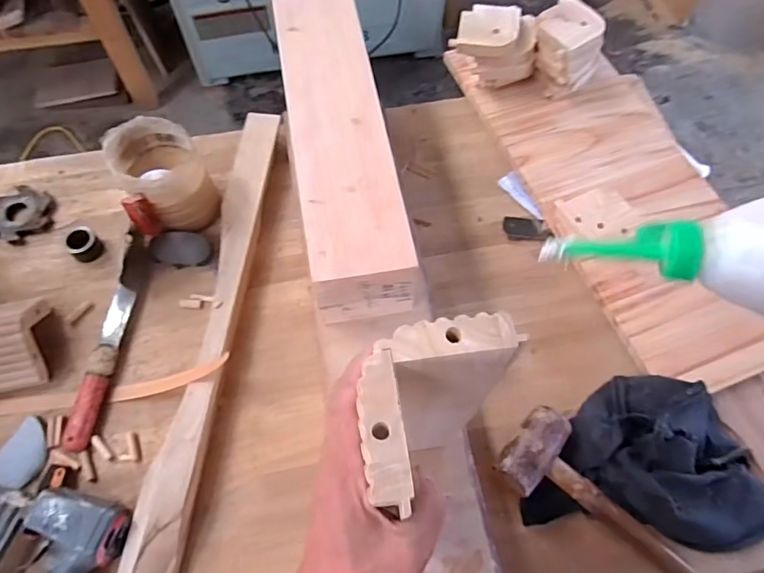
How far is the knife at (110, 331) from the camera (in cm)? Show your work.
Opposite edges: (144, 238), (73, 455)
Actual size across the line of sight ≈ 32.8 cm
Size in pixels = sqrt((144 - 73)^2 + (455 - 238)^2) = 228 px
Focal length ≈ 510 px
Distance from the camera = focal length * actual size / size in pixels = 510 * 32.8 / 228 = 73.4 cm
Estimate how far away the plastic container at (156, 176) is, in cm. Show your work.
Opposite edges: (137, 117), (201, 231)
Actual size across the line of sight ≈ 19.9 cm
Size in pixels = sqrt((201 - 137)^2 + (231 - 117)^2) = 131 px
Distance from the camera = focal length * actual size / size in pixels = 510 * 19.9 / 131 = 77.5 cm
